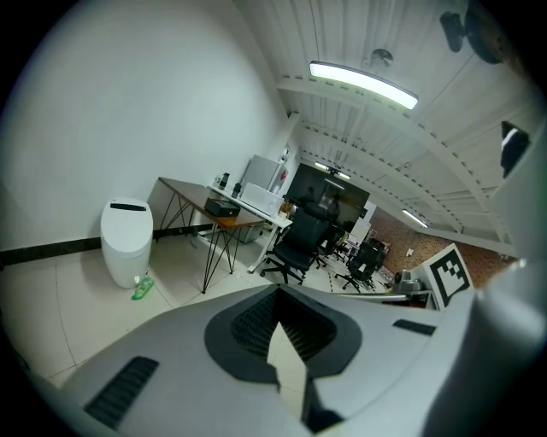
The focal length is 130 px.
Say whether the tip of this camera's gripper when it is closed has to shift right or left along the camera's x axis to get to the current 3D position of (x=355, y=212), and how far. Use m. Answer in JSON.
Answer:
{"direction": "right", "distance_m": 1.204}

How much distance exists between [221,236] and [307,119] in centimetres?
313.0

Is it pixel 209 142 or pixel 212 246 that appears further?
pixel 212 246

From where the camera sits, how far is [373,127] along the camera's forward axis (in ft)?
5.512

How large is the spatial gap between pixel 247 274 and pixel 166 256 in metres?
0.951

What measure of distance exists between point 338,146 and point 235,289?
356.7cm

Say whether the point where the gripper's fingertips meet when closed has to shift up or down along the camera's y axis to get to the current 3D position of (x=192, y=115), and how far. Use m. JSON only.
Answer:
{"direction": "up", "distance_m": 1.083}

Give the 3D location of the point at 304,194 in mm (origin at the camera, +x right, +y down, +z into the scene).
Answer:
(454, -416, 2030)

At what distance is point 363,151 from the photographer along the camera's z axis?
2.578 meters

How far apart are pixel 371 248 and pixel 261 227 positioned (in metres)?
2.106

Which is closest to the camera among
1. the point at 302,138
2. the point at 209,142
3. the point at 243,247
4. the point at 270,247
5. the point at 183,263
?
the point at 183,263

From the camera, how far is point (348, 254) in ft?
13.930

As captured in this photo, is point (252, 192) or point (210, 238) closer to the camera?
point (252, 192)

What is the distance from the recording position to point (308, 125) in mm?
2704

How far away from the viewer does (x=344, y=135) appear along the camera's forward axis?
7.985 ft

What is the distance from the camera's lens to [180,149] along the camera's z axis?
1.040 m

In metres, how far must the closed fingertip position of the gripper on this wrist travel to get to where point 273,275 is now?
1.814

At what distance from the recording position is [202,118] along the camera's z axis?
1045mm

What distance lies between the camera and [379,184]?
144.78 inches

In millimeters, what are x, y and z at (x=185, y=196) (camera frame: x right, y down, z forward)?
(-699, -180, 874)

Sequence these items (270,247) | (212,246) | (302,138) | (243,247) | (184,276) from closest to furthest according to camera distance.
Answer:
(184,276) < (212,246) < (243,247) < (270,247) < (302,138)

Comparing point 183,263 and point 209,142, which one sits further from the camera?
point 209,142

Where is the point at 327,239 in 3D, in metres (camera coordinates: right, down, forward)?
(1.079, 0.410, 2.601)

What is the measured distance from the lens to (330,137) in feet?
9.142

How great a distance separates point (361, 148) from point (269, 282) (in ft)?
11.135

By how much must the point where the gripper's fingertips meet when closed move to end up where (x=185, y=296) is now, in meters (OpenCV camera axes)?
(-0.756, 0.582, 0.739)

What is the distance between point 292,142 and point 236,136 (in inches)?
65.11
